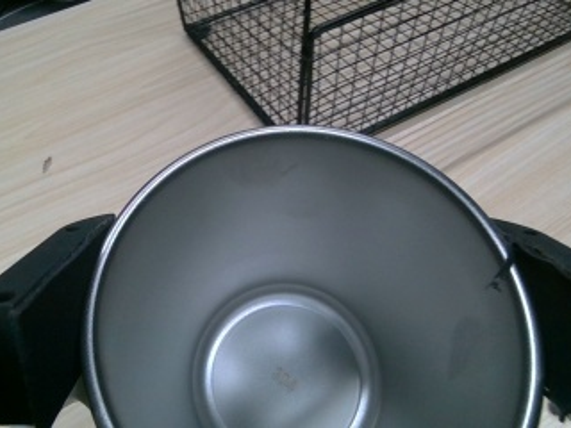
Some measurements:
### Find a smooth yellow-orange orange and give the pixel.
I can't find the smooth yellow-orange orange in this picture.

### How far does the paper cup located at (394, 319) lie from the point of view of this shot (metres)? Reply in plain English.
This photo doesn't show any paper cup.

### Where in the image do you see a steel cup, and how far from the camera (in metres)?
(309, 295), 0.112 meters

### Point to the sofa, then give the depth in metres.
I can't see the sofa here.

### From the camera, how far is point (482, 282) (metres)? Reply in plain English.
0.084 meters, roughly.

